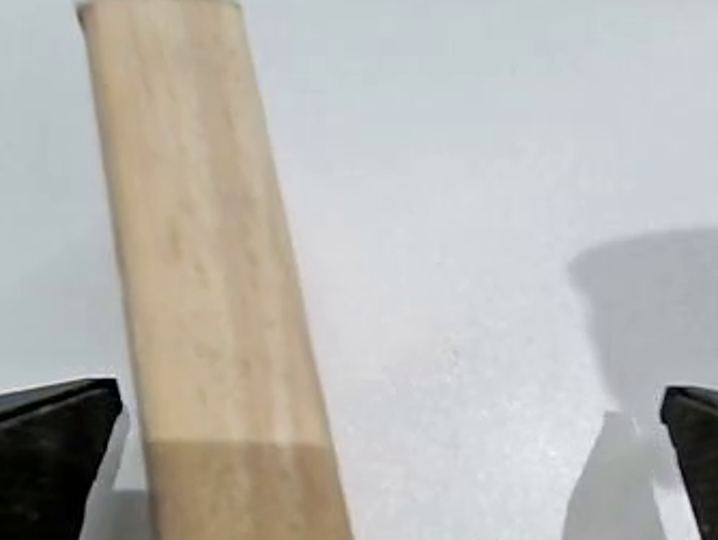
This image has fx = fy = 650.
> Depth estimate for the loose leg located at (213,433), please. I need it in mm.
About 72 millimetres.
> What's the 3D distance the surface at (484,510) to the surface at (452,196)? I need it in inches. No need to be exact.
roughly 2 inches
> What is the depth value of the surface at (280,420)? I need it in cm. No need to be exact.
The camera is 7 centimetres from the surface at (280,420).
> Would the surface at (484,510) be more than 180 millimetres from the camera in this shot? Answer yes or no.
No.
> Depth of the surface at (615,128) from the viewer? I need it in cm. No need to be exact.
I'd say 12 centimetres.
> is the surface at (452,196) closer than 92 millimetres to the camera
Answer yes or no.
No.
